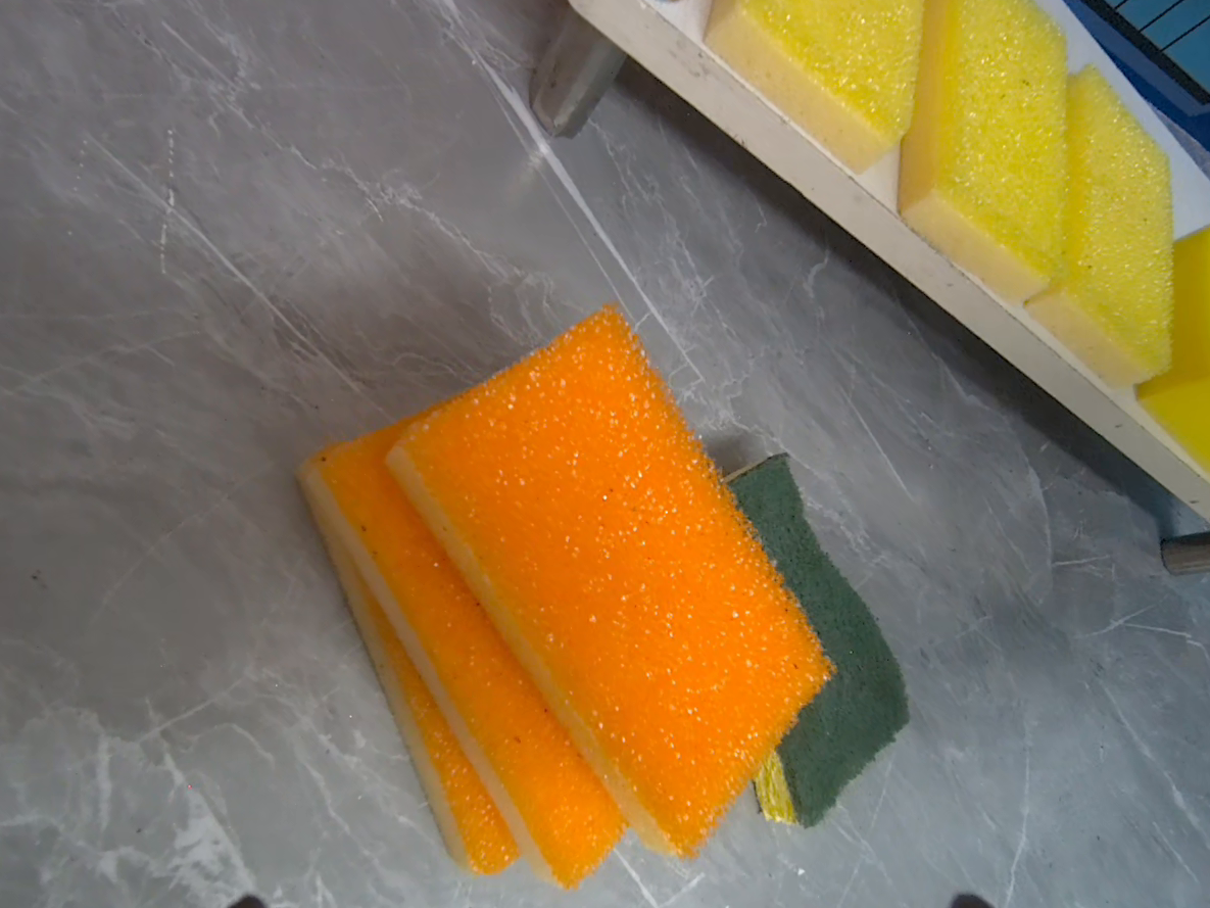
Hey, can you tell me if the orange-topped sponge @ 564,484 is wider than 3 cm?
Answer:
yes
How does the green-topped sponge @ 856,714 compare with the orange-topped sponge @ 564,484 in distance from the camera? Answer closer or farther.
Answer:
farther
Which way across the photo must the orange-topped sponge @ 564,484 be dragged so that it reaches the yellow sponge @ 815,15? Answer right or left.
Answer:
right
